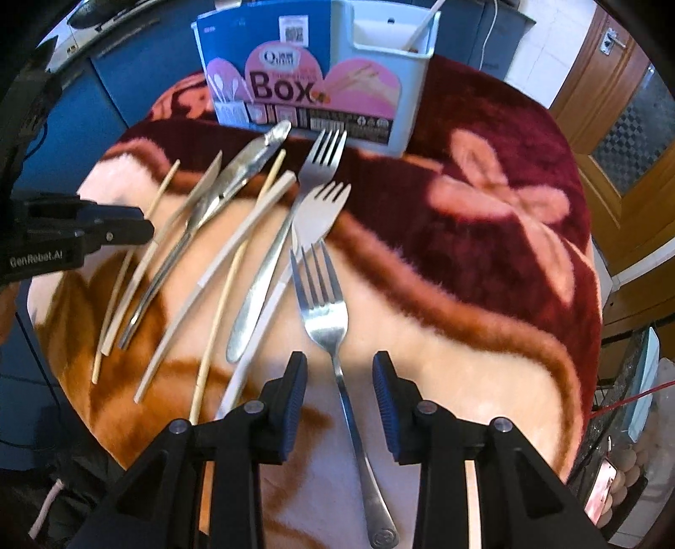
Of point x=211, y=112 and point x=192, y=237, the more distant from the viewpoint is point x=211, y=112.
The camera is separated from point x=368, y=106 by 14 centimeters.
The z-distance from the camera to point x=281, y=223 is 15 centimeters.
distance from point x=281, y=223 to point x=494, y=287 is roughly 14 centimeters
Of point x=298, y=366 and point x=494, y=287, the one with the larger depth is point x=494, y=287.
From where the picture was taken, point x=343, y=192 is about 16 centimeters away.
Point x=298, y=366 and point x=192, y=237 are 11 centimeters apart.
